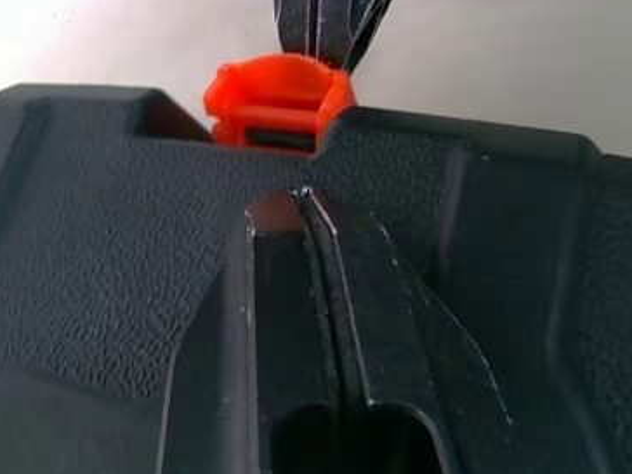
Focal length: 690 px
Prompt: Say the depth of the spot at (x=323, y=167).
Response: 4.4 inches

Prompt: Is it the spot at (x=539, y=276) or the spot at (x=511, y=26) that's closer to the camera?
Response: the spot at (x=539, y=276)

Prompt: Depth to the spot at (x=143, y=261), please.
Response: 4.2 inches

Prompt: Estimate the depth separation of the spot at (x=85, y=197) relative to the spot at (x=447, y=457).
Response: 2.2 inches

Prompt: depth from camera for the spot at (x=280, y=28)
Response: 5.1 inches

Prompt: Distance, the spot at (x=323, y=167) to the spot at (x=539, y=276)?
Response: 1.4 inches

